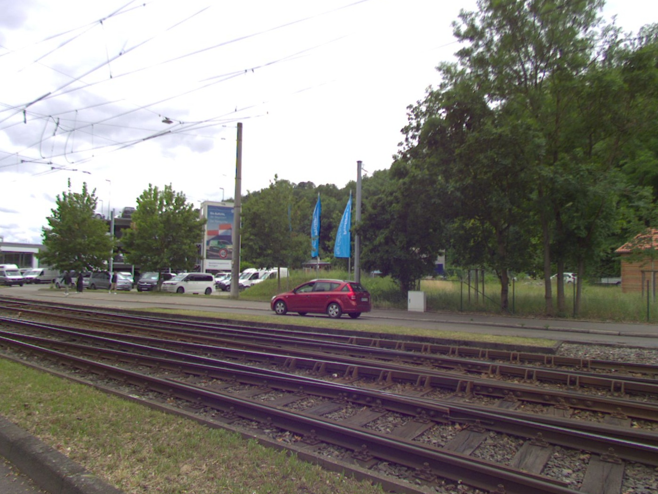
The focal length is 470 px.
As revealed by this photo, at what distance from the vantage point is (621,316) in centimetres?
1886

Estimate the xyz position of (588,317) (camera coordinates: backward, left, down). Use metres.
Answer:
(-19.35, -10.44, 2.77)

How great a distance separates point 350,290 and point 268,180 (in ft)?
47.8

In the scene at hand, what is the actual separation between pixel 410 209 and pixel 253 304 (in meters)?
10.7

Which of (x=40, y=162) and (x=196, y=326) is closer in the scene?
(x=196, y=326)

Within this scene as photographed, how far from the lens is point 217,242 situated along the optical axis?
63375 mm

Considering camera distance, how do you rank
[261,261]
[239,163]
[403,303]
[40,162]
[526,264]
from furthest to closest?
[239,163]
[261,261]
[403,303]
[526,264]
[40,162]

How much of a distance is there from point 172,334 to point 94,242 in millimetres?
34360

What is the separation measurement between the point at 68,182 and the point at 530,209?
38.8 meters

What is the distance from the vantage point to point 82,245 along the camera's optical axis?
4157cm

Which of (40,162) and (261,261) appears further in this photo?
(261,261)

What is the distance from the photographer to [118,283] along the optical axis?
43905mm

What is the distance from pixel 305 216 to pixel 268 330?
56.7 feet

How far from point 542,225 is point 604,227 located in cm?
332

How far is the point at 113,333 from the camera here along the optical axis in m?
12.1

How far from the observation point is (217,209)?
63600 mm

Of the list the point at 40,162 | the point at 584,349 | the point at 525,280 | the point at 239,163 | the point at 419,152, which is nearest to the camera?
the point at 584,349

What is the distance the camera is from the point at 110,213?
60.1 m

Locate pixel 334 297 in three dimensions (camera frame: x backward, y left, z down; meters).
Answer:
(-18.15, -0.19, 1.90)

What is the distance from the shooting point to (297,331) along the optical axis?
13.2m

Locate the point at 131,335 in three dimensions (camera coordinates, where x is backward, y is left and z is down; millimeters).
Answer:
(-11830, 5070, 2211)

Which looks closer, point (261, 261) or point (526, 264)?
point (526, 264)

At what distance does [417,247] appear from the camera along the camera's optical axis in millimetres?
25923
